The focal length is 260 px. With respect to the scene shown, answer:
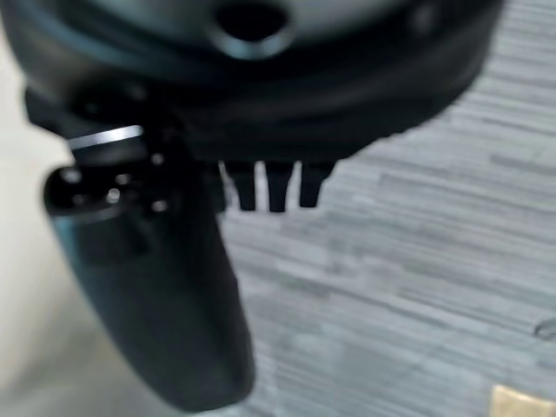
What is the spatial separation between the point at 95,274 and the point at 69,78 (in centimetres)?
4.1

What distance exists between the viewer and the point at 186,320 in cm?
7.1

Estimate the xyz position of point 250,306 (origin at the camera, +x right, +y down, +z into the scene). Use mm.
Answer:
(-70, 233, 685)

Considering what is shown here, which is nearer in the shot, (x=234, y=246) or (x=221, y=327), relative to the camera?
(x=221, y=327)

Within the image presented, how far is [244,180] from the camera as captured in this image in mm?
104

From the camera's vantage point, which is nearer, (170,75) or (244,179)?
(170,75)

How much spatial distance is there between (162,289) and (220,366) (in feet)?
0.119

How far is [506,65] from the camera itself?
31.14 inches

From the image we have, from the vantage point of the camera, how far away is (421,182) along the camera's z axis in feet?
2.383

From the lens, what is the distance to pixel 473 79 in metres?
0.057

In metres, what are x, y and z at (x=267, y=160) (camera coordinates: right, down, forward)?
(-0.003, -0.016, 0.074)

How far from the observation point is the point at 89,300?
0.067m

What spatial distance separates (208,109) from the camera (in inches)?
2.13

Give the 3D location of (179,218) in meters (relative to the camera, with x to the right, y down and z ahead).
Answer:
(-0.023, 0.000, 0.063)

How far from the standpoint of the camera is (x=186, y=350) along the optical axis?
7.6 cm

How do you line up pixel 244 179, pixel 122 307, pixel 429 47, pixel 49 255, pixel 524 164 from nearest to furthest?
pixel 429 47, pixel 122 307, pixel 244 179, pixel 49 255, pixel 524 164

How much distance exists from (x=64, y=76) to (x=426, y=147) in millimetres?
865

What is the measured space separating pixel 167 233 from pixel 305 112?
0.135 ft

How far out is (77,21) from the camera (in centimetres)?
4.0

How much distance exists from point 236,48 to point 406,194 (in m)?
0.774

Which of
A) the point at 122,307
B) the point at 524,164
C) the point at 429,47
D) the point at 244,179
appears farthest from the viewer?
the point at 524,164

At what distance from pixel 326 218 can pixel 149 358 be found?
0.689 metres

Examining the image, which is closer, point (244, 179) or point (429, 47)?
point (429, 47)
